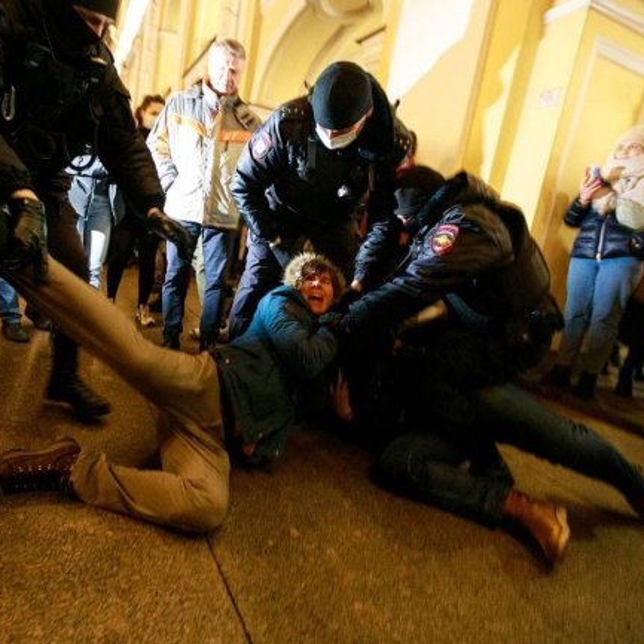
Compute the depth of the black glove seen at (27,237) in camera coordinates. A rough figure will do. Reply in plain English.
Answer: Seen from the camera, the black glove seen at (27,237) lies at a depth of 1.2 meters.
Before the grasp: does the beige trousers seen at (170,399) fit within a 1.1 meters grip aperture? Return a boolean.
Answer: True
dist the brown boot seen at (33,469) to the black glove seen at (27,237)? A rough figure will do. Reply in plain English.
Answer: A string stretched from the brown boot seen at (33,469) to the black glove seen at (27,237) would measure 0.6 meters.
Checking: how far is the brown boot seen at (33,469) from my camera right now? A rough figure will do. Reply in plain English.
Answer: The depth of the brown boot seen at (33,469) is 1.5 meters.
